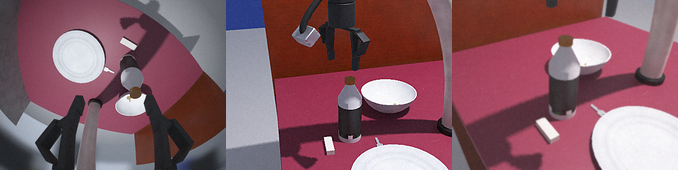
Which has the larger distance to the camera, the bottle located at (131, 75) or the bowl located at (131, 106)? bowl
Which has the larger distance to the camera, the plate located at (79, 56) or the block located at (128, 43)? plate
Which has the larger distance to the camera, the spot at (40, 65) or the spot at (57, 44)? spot at (40, 65)
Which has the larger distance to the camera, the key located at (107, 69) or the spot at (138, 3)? spot at (138, 3)
